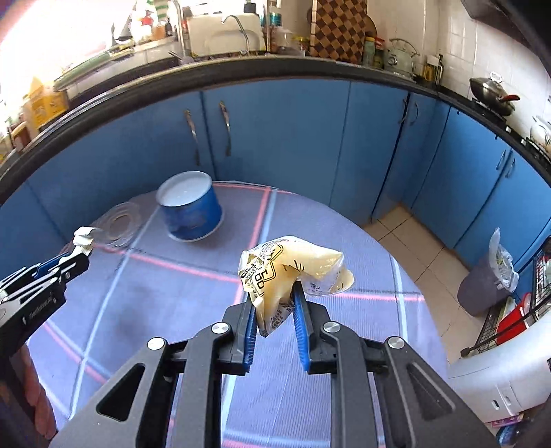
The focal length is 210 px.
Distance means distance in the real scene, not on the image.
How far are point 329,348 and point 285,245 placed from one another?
0.193 ft

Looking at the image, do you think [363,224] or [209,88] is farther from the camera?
[363,224]

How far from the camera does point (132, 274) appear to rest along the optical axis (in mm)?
213

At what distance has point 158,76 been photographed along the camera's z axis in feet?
0.783

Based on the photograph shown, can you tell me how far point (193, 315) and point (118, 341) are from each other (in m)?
0.098

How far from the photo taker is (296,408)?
13.1 cm

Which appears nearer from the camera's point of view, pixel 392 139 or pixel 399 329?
pixel 399 329

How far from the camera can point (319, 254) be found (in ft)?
0.382

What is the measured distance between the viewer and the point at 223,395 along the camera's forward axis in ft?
0.452

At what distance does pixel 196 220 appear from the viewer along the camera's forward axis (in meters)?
0.235

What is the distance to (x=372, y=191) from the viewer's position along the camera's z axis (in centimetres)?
85.9

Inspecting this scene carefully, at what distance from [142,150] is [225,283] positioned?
27.9 centimetres

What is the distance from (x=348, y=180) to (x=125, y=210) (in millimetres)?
674

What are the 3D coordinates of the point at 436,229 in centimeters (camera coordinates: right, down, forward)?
(95.3, -2.6, 99.3)

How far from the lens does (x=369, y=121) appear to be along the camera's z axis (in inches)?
21.66

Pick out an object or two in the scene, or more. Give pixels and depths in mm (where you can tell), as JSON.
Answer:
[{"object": "crumpled yellow wrapper", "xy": [292, 271], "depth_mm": 107}, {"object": "bin", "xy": [486, 283]}]

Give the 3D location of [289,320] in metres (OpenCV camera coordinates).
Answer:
(0.013, 0.080, 0.185)

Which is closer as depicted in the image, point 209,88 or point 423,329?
point 423,329
